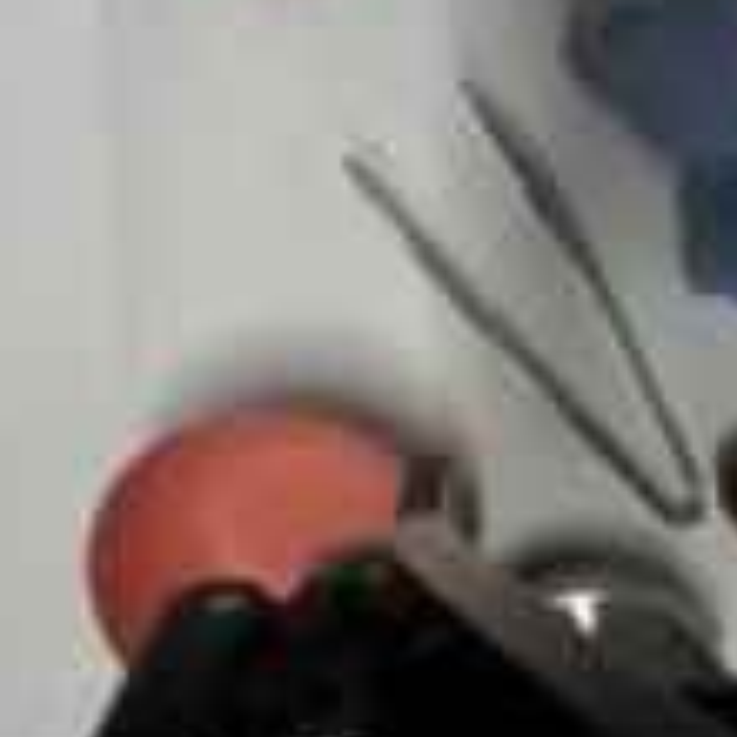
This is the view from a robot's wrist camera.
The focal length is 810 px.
[request] Looking at this photo, what's the depth of the spot at <626, 599>? Roughly is fine.
[reply] Approx. 367 mm.
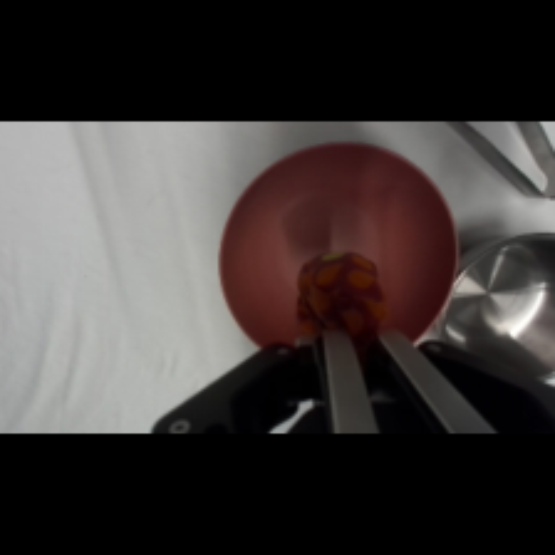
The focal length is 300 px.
[request] Looking at this photo, what's the depth of the spot at <479, 229>? Roughly is fine.
[reply] Approx. 264 mm.
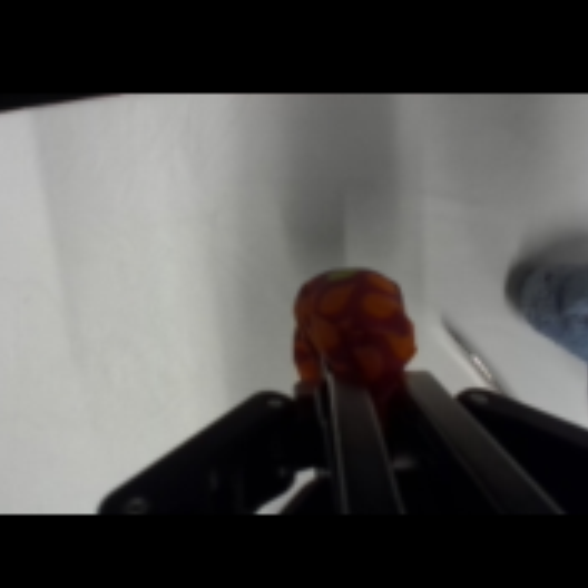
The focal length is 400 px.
[request] Looking at this photo, what's the depth of the spot at <255, 382>? Roughly is fine.
[reply] Approx. 297 mm.
